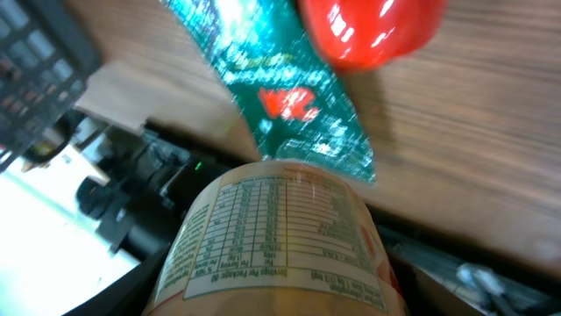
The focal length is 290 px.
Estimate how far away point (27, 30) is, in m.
0.306
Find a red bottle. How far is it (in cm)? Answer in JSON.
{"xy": [365, 31], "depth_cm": 11.6}
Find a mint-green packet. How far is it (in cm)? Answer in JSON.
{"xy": [294, 104], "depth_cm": 23.2}
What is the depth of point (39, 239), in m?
2.341
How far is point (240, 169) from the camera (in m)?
0.097
